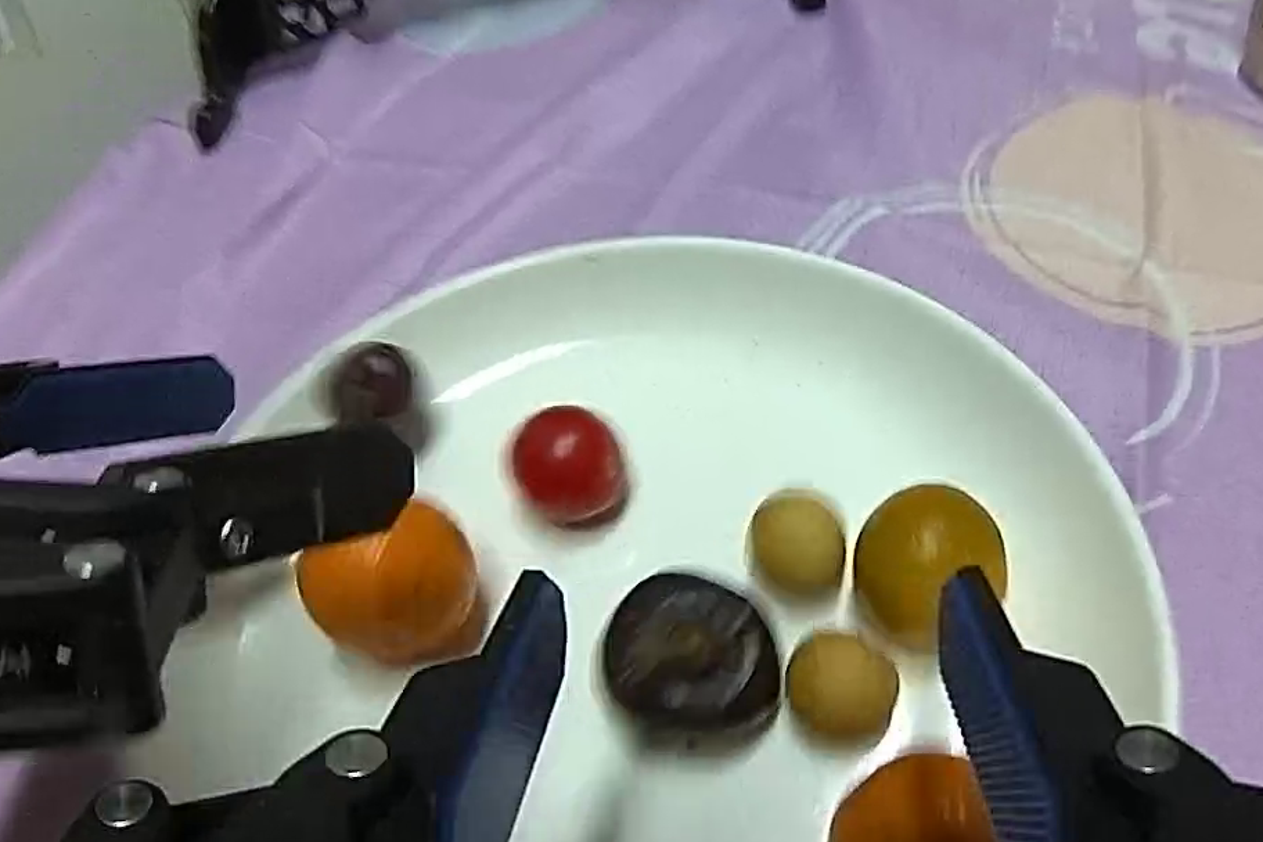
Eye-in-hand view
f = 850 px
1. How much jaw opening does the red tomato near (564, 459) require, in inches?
1.1
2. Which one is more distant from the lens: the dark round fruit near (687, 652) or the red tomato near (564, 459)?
red tomato
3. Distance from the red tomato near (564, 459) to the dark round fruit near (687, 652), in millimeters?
62
